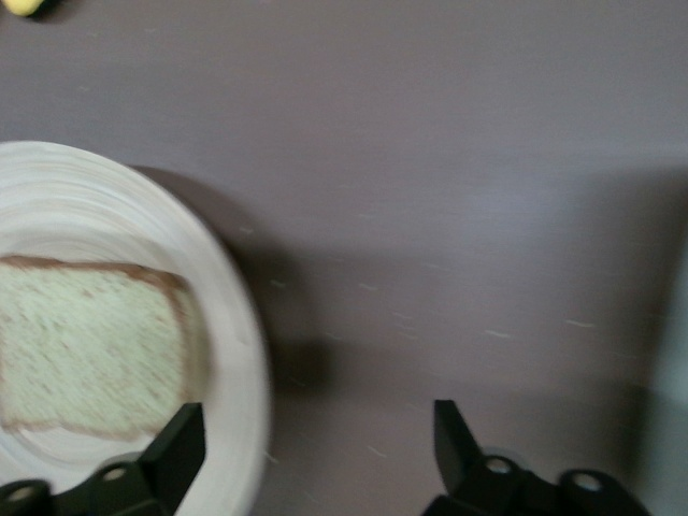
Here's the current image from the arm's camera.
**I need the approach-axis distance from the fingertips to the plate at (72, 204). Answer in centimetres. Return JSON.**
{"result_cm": 10.1}

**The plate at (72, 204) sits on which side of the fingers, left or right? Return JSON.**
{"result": "left"}

